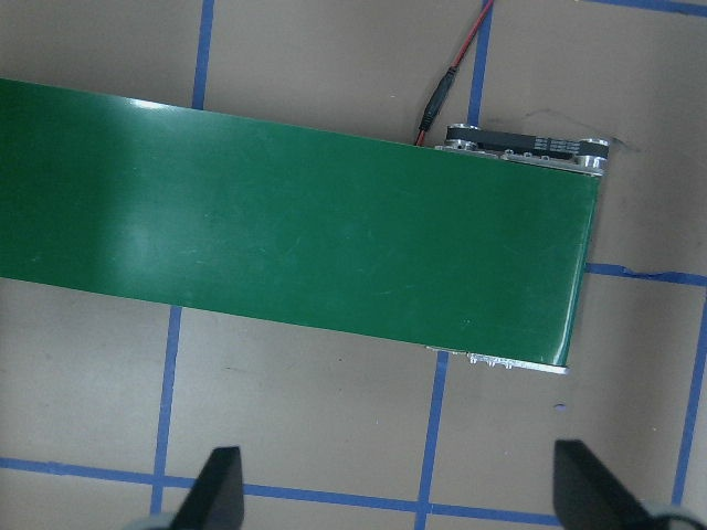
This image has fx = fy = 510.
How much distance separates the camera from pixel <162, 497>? 47.0 centimeters
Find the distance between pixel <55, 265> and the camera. 39.4 centimeters
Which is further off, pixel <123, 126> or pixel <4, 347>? Pixel <4, 347>
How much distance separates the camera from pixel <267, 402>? 46.6 centimeters
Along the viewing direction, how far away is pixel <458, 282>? 39.8 centimeters
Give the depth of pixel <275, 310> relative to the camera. 39.9 centimeters
